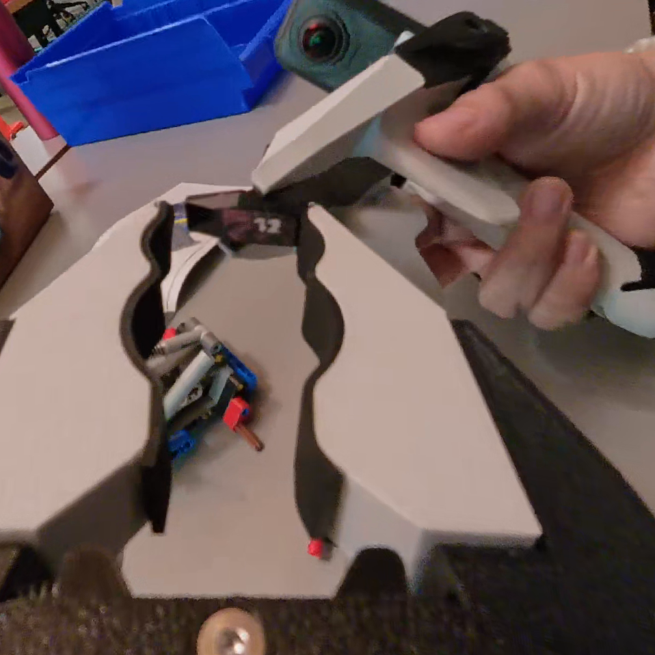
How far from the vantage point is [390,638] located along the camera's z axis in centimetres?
5.6

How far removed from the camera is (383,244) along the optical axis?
0.632ft

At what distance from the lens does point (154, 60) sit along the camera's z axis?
480 mm

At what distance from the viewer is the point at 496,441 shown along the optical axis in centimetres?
8.1

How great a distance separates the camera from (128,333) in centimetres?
8.8

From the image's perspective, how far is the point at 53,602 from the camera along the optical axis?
0.173 feet

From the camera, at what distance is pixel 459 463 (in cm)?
7.8

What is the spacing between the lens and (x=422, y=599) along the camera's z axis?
7.4 centimetres

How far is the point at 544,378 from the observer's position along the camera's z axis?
0.815ft
